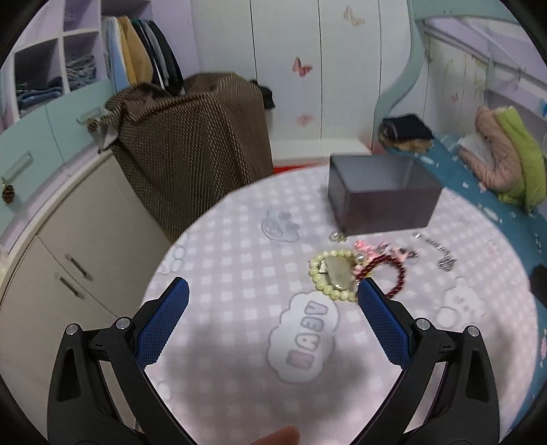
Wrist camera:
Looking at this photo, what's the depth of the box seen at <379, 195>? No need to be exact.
21 cm
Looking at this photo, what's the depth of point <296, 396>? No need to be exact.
13 cm
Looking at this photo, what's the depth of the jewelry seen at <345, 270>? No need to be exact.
21 cm
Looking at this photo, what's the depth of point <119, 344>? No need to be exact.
5 cm
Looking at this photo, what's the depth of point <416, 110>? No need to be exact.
109 cm
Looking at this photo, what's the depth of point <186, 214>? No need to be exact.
80 cm
